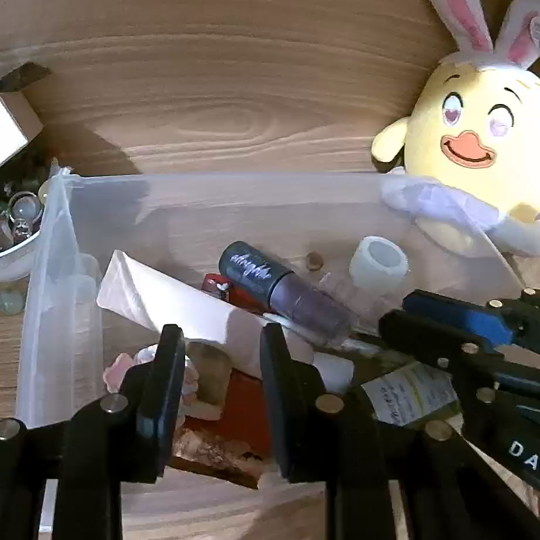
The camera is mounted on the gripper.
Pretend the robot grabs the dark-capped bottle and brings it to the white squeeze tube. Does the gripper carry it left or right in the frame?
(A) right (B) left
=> (B) left
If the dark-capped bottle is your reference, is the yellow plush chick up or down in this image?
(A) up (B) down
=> (A) up
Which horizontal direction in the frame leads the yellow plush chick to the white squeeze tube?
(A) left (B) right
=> (A) left
